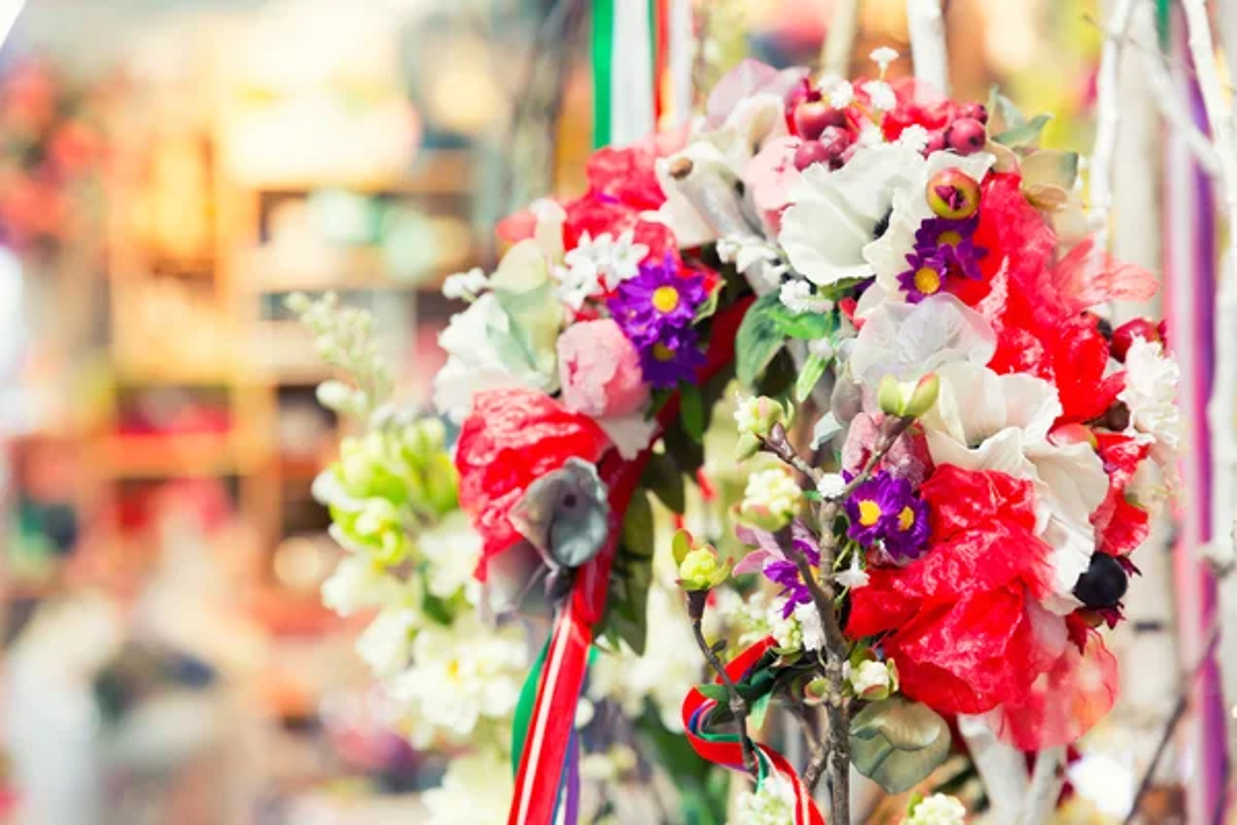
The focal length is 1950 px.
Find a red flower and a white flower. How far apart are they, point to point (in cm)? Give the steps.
Red flower: at (967, 599), depth ≈ 76.1 cm
White flower: at (1021, 452), depth ≈ 75.4 cm
Offset in the image plane ≈ 6.0 cm
Depth offset = 76.1 - 75.4 = 0.7 cm
Straight-line distance = √(offset in the image plane² + depth offset²) = √(6.0² + 0.7²) = 6.0 cm
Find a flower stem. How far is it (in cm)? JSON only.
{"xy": [734, 698], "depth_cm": 77.9}
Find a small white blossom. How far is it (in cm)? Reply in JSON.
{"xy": [1153, 397], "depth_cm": 79.8}
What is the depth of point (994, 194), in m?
0.795
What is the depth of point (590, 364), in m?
0.891
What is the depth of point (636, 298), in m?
0.892
